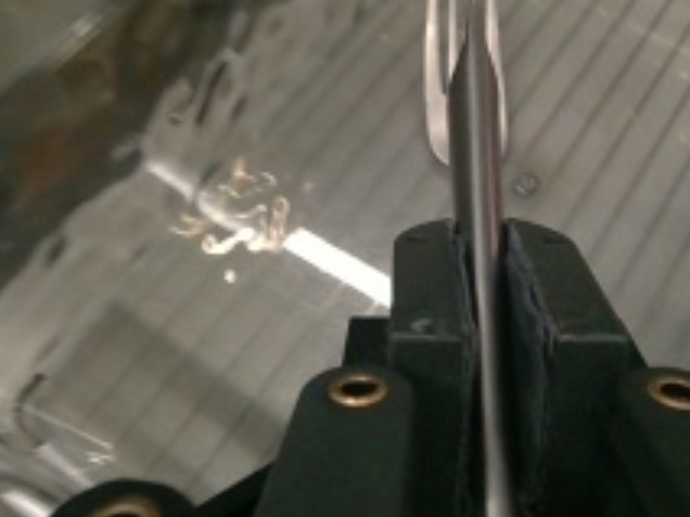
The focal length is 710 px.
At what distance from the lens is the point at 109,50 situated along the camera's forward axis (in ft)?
0.591

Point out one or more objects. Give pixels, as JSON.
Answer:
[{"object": "fork", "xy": [470, 63]}]

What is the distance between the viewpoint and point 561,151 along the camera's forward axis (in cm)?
20.1

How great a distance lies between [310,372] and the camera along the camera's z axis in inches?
7.09

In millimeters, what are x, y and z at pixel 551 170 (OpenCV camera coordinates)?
(60, -25, 199)

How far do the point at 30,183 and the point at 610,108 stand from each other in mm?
162

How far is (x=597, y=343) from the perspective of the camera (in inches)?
2.76

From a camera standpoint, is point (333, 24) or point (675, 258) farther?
point (333, 24)

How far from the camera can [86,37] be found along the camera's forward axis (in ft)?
0.561

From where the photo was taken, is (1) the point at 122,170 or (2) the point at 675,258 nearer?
(2) the point at 675,258

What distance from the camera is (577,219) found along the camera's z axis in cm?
19.3

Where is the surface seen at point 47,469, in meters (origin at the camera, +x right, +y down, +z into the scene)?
(-0.068, 0.049, 0.172)

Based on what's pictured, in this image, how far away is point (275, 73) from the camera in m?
0.214

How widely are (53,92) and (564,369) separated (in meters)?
0.146

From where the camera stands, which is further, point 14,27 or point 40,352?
point 40,352

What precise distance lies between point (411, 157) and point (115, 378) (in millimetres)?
98

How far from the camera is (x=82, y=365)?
186mm
